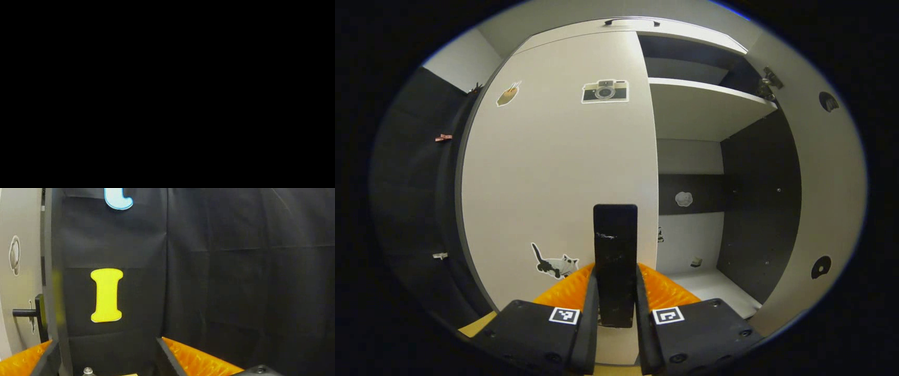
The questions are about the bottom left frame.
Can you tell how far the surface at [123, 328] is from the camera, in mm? 935
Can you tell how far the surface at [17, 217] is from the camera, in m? 0.162
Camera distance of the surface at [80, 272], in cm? 78.1
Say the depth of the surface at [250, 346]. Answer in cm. 70.7
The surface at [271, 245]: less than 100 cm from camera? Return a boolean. True
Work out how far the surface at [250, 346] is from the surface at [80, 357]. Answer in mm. 775
